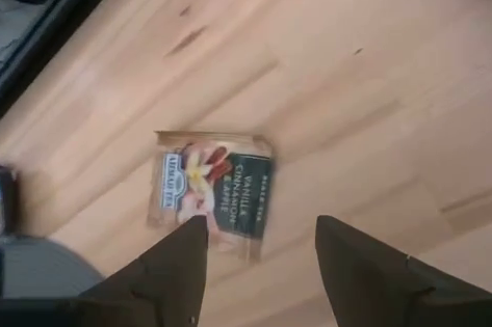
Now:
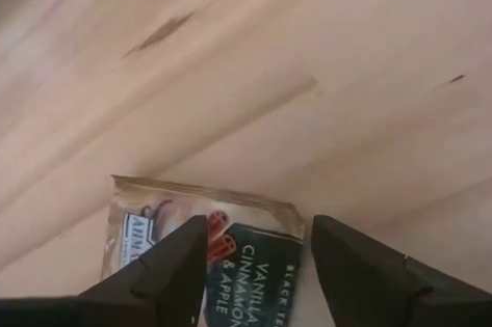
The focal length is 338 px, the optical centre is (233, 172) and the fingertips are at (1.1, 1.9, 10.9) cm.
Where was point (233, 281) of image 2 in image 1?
[230, 189]
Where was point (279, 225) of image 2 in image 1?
[257, 151]
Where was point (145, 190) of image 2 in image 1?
[176, 139]
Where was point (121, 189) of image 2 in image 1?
[161, 140]
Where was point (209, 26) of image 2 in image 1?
[215, 34]
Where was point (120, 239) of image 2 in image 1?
[161, 170]
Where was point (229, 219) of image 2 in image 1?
[227, 150]
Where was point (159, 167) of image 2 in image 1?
[186, 124]
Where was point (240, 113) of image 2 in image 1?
[234, 85]
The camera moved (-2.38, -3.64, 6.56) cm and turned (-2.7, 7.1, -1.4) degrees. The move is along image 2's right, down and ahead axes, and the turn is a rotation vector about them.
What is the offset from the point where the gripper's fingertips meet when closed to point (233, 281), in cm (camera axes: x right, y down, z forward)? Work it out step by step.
Match in image 1: (230, 189)
Lens distortion: small
With the camera's turn undone = (230, 189) rotated by (2.7, -7.1, 1.4) degrees = (188, 173)
Disparity in y = 173 − 281 = -108 px
Pixels from centre = 173 − 172 = 1 px
Depth = (focal length × move down − pixels from centre × move ahead) ÷ disparity = (338 × (-3.64) − 1 × 6.56) ÷ (-108) = (-1230.32 − 6.56) ÷ (-108) = -1236.88 ÷ (-108) = 11.5 cm
Right of the camera = (x − centre x) × depth ÷ focal length = (233 − 233) × 11.5 ÷ 338 = 0.0 cm
Down from the camera = (y − centre y) × depth ÷ focal length = (281 − 172) × 11.5 ÷ 338 = 3.7 cm
From the fingertips = (right, down, depth) − fingertips = (0.0, 3.7, 11.5) − (1.1, 1.9, 10.9) = (-1.1, 1.8, 0.6) cm
If I closed now, would that point be between the fingertips? no
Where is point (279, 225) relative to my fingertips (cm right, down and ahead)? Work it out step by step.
Match in image 1: (257, 151)
Lens distortion: small
With the camera's turn undone = (257, 151) rotated by (2.7, -7.1, 1.4) degrees = (216, 135)
Disparity in y = 135 − 225 = -90 px
Pixels from centre = 135 − 172 = -37 px
Depth = (focal length × move down − pixels from centre × move ahead) ÷ disparity = (338 × (-3.64) − (-37) × 6.56) ÷ (-90) = (-1230.32 − (-242.72)) ÷ (-90) = -987.6 ÷ (-90) = 11.0 cm
Right of the camera = (x − centre x) × depth ÷ focal length = (279 − 233) × 11.0 ÷ 338 = 1.5 cm
Down from the camera = (y − centre y) × depth ÷ focal length = (225 − 172) × 11.0 ÷ 338 = 1.7 cm
From the fingertips = (right, down, depth) − fingertips = (1.5, 1.7, 11.0) − (1.1, 1.9, 10.9) = (0.4, -0.2, 0.1) cm
If I closed now, would that point be between the fingertips? yes
